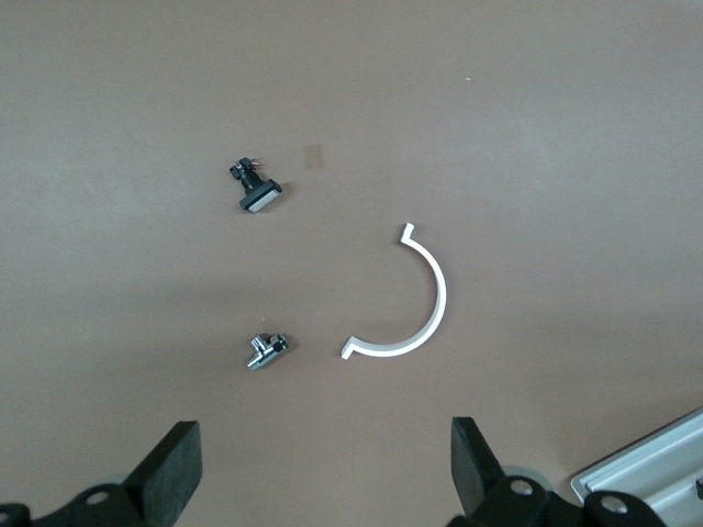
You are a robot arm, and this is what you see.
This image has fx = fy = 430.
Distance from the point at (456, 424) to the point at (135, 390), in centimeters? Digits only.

56.7

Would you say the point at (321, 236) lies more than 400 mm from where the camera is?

yes

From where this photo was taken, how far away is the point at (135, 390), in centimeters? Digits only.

58.7

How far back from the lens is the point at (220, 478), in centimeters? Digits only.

59.9

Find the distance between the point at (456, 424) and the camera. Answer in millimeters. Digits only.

148

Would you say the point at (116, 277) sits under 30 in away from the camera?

yes

